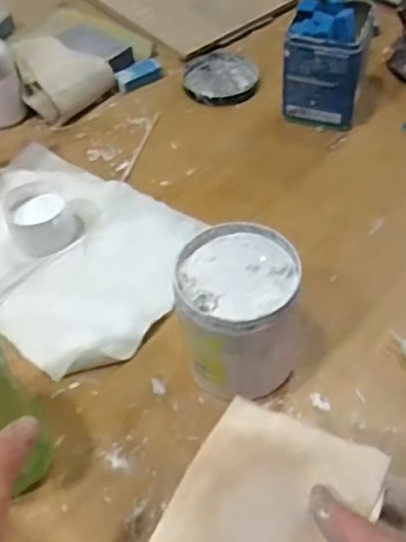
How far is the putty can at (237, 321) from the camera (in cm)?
51.3
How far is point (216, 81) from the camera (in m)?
0.799
